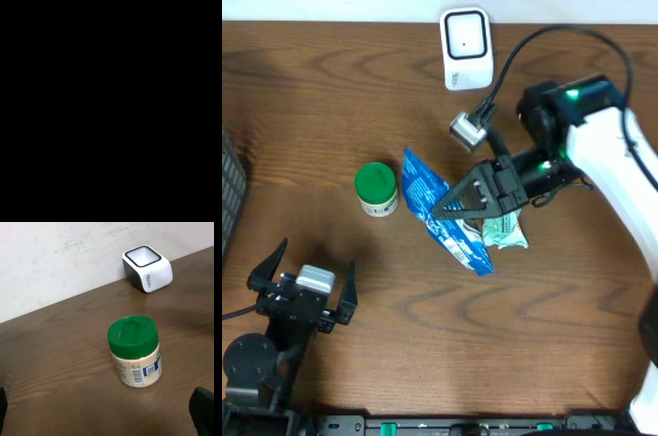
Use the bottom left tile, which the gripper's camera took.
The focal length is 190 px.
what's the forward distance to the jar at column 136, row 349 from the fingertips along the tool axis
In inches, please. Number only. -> 5.1
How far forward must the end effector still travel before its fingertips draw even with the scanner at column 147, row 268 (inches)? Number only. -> 16.4
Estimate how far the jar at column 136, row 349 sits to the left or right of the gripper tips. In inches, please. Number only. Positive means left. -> -1.9
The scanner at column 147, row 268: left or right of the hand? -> right
